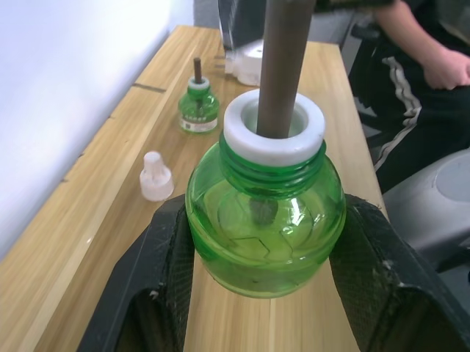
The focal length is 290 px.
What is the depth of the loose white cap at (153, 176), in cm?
22.0
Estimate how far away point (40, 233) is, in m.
0.226
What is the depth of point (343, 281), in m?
0.077
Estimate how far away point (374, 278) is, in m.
0.062
